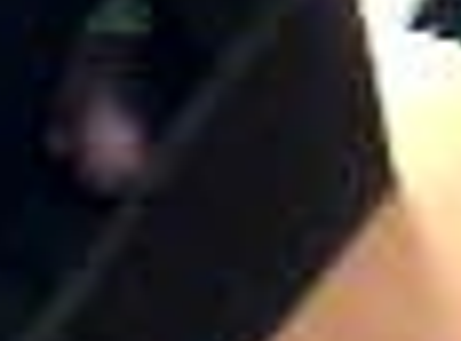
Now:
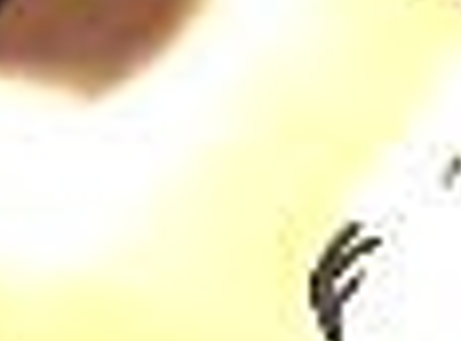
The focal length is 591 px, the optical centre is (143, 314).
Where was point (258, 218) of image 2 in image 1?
out of view
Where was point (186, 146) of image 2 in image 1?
out of view
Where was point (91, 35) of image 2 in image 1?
out of view
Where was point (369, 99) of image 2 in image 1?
out of view
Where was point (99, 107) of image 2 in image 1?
out of view
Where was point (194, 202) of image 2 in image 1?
out of view
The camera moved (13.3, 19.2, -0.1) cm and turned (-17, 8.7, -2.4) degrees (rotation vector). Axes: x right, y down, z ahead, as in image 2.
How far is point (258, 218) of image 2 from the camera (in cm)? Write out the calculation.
Same point in image 1: out of view, so can't triangulate
Depth ~ 43.9 cm
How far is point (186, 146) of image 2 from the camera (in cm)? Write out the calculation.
Same point in image 1: out of view, so can't triangulate
Depth ~ 45.1 cm
